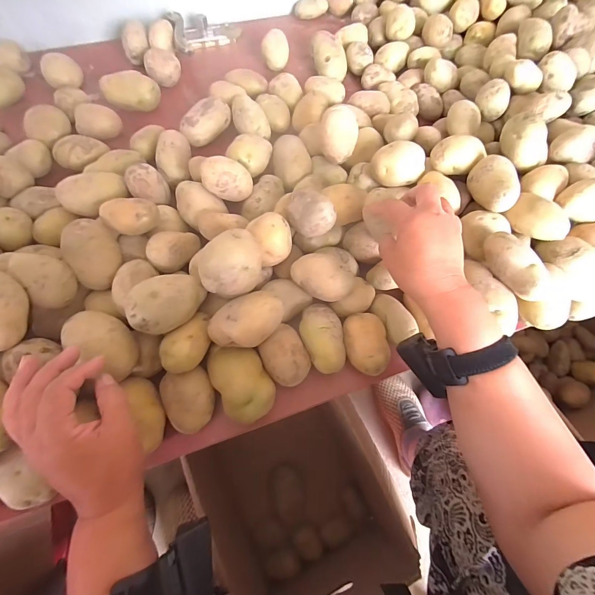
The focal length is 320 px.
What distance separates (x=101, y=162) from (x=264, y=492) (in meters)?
0.690

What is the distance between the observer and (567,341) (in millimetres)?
819

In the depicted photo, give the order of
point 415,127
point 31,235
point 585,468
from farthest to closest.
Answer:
1. point 415,127
2. point 31,235
3. point 585,468

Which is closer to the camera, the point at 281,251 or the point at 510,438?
the point at 510,438

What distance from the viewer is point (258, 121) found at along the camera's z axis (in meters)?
0.508

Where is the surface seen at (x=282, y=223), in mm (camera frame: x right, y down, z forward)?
(-18, -90, 384)

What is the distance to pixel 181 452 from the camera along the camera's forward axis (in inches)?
14.47

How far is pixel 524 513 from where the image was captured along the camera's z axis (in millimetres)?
257

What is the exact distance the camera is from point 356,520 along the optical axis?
0.655m

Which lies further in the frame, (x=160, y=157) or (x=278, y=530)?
(x=278, y=530)

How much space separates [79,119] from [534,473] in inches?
28.49

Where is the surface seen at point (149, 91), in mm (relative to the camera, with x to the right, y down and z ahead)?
(-245, -341, 523)

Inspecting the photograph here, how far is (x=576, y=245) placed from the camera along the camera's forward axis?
0.386 m

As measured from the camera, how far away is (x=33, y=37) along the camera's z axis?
0.557 meters

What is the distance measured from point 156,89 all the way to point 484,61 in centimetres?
58.7

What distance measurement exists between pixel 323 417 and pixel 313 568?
28.0 centimetres

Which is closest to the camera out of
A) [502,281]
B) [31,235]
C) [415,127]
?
[502,281]

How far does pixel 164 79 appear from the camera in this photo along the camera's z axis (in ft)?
1.832

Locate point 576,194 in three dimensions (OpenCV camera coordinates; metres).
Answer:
(0.353, -0.131, 0.401)

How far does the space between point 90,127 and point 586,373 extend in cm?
116.1

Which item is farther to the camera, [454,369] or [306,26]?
[306,26]

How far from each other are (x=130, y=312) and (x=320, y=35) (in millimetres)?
601

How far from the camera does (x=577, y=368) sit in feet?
2.581
